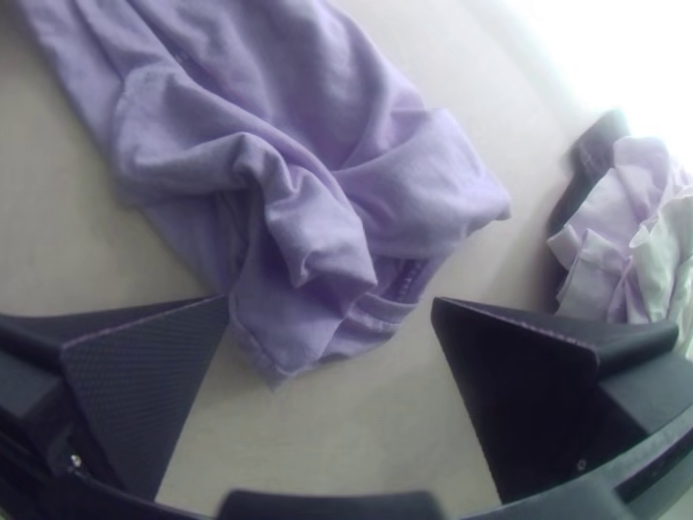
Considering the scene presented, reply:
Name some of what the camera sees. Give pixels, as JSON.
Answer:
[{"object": "t-shirt", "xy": [256, 163]}]

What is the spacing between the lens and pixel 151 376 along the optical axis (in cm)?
6.4

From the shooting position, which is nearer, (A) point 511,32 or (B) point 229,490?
(B) point 229,490

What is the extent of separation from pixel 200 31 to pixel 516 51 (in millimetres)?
277

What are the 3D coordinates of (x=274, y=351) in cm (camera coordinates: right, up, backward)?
(-3.6, -4.7, -16.1)

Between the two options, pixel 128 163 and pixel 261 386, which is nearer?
pixel 128 163

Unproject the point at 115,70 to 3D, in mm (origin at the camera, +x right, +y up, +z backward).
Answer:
(-161, 126, -158)

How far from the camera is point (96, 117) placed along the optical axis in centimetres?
16.0

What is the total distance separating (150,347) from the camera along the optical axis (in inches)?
2.48

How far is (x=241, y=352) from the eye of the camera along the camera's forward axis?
0.20m

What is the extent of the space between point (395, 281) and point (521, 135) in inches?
6.80

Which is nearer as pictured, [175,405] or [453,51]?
[175,405]

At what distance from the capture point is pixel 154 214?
0.18m

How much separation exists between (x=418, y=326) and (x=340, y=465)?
12.6 cm

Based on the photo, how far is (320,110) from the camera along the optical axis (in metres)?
0.18

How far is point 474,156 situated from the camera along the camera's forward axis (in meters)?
0.19

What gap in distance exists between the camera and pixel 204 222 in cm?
18.1

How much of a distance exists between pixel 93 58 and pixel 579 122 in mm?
449
